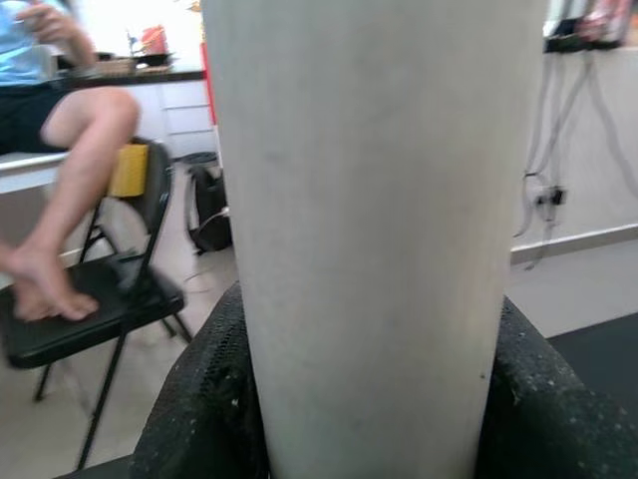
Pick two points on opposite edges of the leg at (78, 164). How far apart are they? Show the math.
Physical size ~ 47.8 cm
Opposite edges: (49, 301), (94, 89)
Apparent size = sqrt((94 - 49)**2 + (301 - 89)**2) = 217 px
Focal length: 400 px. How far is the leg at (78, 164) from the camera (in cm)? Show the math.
Distance from the camera = focal length * physical size / apparent size = 400 * 47.8 / 217 = 88.1 cm
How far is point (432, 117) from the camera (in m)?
0.051
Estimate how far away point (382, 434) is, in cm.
5.6
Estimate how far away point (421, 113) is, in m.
0.051
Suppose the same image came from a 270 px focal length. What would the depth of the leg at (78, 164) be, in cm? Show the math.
Distance from the camera = focal length * physical size / apparent size = 270 * 47.8 / 217 = 59.5 cm
